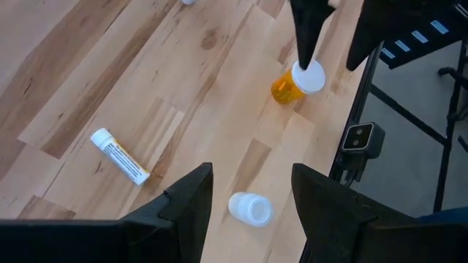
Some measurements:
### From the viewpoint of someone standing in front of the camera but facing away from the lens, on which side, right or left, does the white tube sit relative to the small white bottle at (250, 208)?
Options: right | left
left

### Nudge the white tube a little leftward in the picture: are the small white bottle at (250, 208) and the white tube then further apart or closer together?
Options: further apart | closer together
further apart

